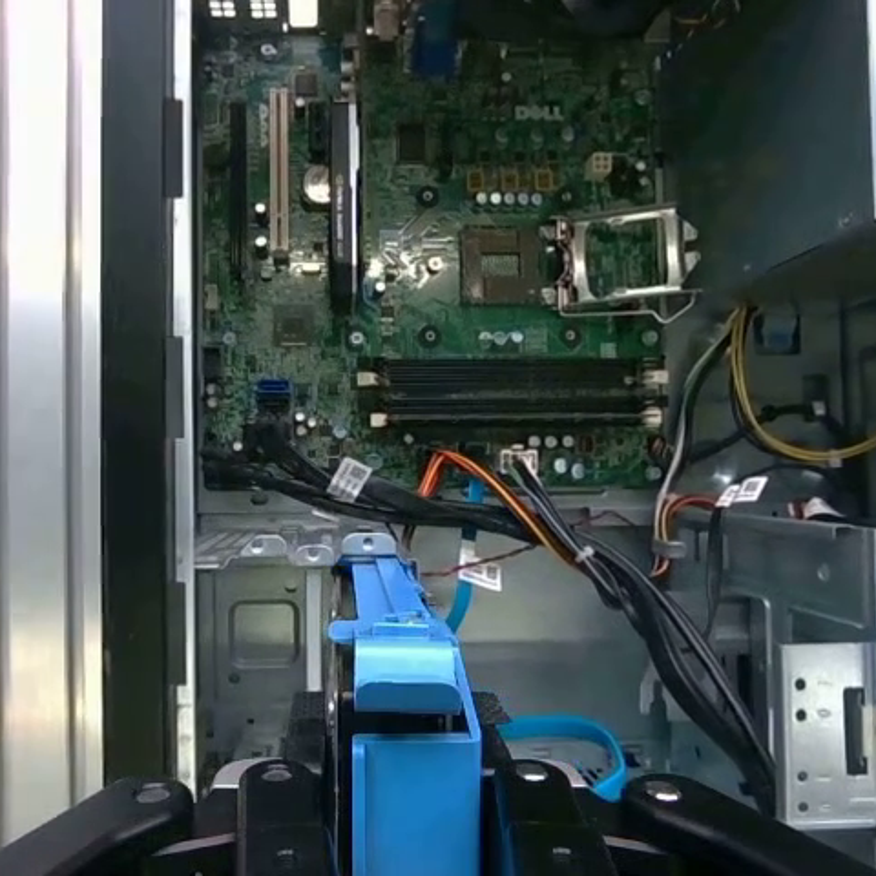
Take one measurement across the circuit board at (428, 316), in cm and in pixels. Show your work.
Actual span ≈ 20.2 cm
Endpoints: (426, 451), (432, 77)
Span in pixels = √((432 − 426)² + (451 − 77)²) = 374 px
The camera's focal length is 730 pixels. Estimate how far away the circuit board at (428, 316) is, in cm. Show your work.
Distance = focal length × actual span / span in pixels = 730 × 20.2 / 374 = 39.4 cm
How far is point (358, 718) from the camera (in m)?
0.125
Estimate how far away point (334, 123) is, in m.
0.314
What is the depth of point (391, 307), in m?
0.380
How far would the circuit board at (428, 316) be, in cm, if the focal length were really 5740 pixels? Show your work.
Distance = focal length × actual span / span in pixels = 5740 × 20.2 / 374 = 310.0 cm
